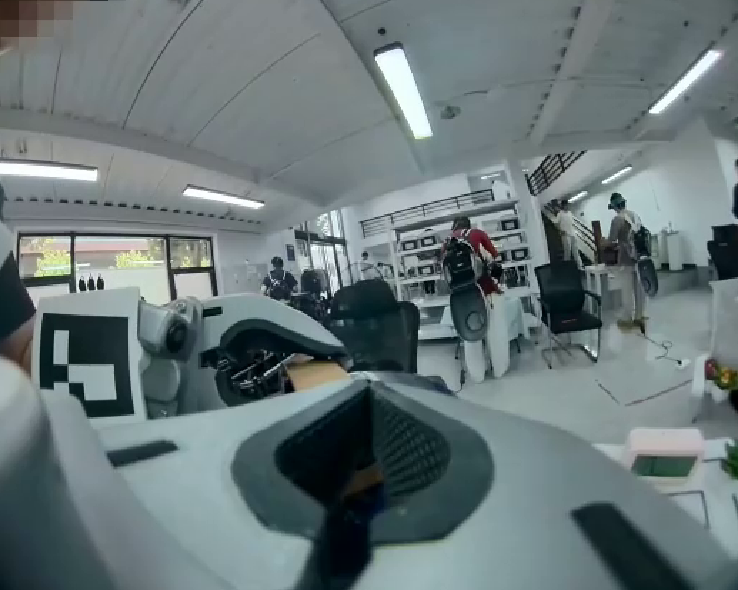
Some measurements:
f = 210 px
The Euclidean distance from the surface at 296,337 to the surface at 213,320 measures 6.4 cm.
When the surface at 296,337 and the surface at 397,309 are compared by distance to the camera, the closer is the surface at 296,337.
Of the pair the surface at 234,169 and the surface at 464,387, the one farther out is the surface at 234,169.
The distance from the camera to the surface at 273,312 is 15.6 cm.
Of the two, the surface at 373,297 and the surface at 213,320, the one nearest the camera is the surface at 213,320.
The surface at 234,169 and the surface at 373,297 are 258.4 cm apart.
